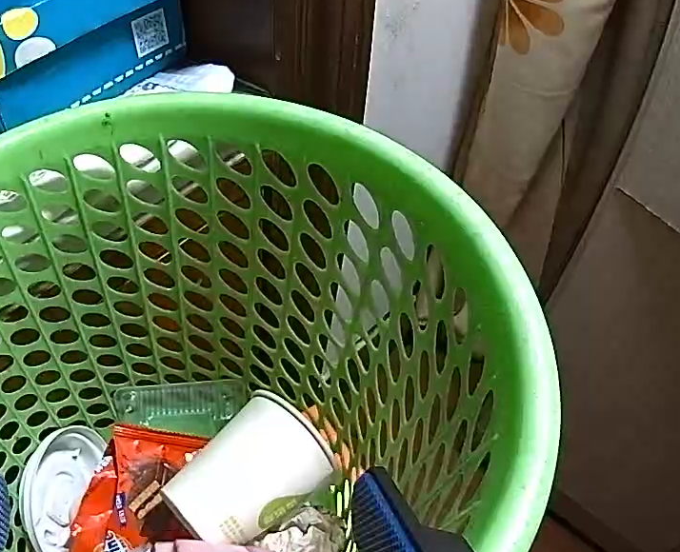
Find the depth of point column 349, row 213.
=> 27.2 centimeters
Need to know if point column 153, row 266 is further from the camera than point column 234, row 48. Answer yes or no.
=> No
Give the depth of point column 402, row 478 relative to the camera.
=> 26.0 centimeters
